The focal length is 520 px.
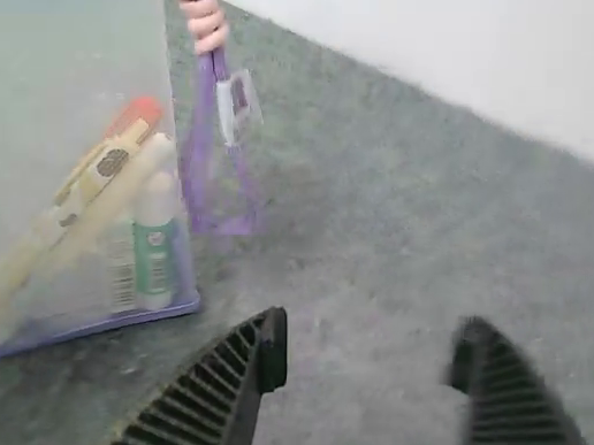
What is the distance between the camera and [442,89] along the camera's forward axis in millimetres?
489

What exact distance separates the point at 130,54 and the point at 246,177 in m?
0.197

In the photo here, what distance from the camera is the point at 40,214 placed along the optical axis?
0.745 feet

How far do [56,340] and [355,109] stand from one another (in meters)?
0.297

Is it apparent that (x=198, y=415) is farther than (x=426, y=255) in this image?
No

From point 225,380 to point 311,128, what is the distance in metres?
0.349

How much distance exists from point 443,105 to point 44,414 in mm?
400

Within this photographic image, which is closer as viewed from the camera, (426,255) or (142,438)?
(142,438)

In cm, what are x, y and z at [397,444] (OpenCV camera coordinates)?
(5.5, 12.3, 28.1)

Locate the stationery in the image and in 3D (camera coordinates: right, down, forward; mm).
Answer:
(129, 205), at (-74, -8, 237)

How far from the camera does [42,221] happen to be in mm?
230

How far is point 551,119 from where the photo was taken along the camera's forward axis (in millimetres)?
464

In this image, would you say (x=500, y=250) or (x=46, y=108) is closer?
(x=46, y=108)

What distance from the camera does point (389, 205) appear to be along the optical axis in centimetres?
39.3

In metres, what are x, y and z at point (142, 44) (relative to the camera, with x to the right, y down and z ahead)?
(-0.056, -0.064, 0.195)

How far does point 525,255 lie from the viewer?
1.250 ft

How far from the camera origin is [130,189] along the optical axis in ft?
0.758

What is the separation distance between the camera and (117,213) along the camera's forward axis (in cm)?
23.9
